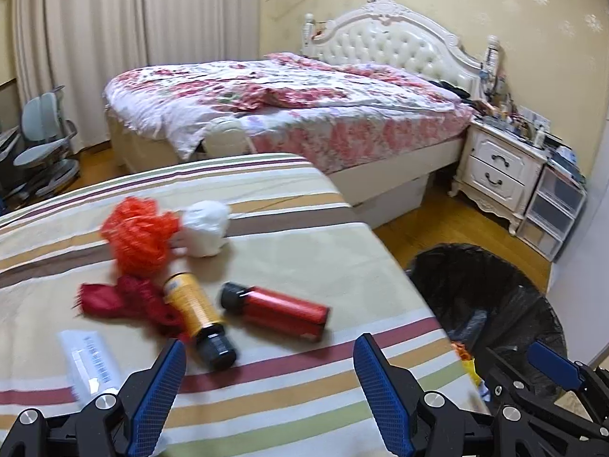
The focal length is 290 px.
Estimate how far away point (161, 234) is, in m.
0.20
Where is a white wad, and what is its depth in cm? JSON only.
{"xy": [206, 228], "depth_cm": 20.2}
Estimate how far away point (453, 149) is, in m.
1.33
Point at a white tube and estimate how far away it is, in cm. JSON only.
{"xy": [92, 367], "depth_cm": 13.2}
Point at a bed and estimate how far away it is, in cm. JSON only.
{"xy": [289, 105], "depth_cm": 67.9}
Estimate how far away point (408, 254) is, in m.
1.19
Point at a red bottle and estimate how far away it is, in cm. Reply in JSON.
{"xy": [277, 312], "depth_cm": 17.1}
